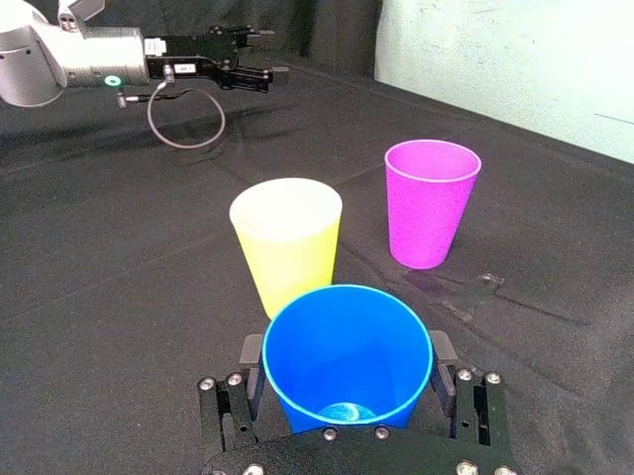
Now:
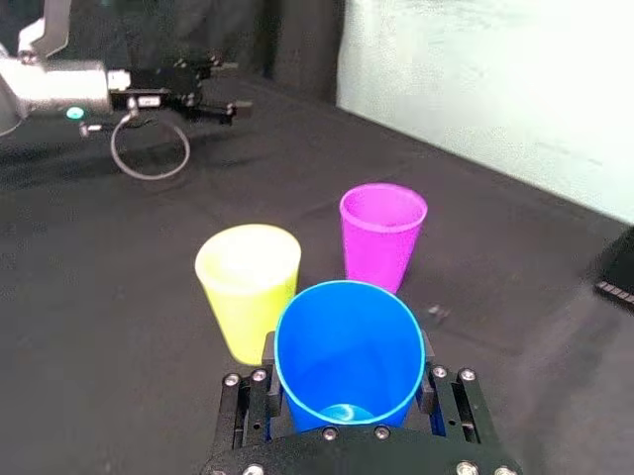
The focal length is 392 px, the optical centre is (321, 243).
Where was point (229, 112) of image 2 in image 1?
[265, 77]
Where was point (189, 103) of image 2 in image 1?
[225, 68]
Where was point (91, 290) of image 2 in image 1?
[127, 253]
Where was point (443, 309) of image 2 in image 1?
[497, 276]
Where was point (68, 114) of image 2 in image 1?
[106, 81]
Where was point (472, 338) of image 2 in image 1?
[532, 307]
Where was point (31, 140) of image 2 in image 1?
[74, 117]
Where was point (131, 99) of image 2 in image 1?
[167, 65]
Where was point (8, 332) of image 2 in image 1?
[46, 291]
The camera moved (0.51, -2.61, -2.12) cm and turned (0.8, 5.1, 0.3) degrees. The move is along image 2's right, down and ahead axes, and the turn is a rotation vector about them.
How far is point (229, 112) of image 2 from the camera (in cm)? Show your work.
Match in image 1: (265, 77)
Lens distortion: small
With the camera's turn undone = (265, 77) rotated by (-0.8, -5.1, -0.3) degrees = (228, 81)
Parallax in y = 81 - 112 = -31 px
Pixels from centre = 81 - 243 = -162 px
Depth = (focal length * move down - pixels from centre * move ahead) / parallax = (392 * (-2.61) - (-162) * (-2.12)) / (-31) = (-1023.12 - 343.44) / (-31) = -1366.56 / (-31) = 44.1 cm
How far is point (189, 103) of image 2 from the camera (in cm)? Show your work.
Match in image 1: (225, 68)
Lens distortion: small
With the camera's turn undone = (225, 68) rotated by (-0.8, -5.1, -0.3) degrees = (187, 71)
Parallax in y = 71 - 103 = -32 px
Pixels from centre = 71 - 243 = -172 px
Depth = (focal length * move down - pixels from centre * move ahead) / parallax = (392 * (-2.61) - (-172) * (-2.12)) / (-32) = (-1023.12 - 364.64) / (-32) = -1387.76 / (-32) = 43.4 cm
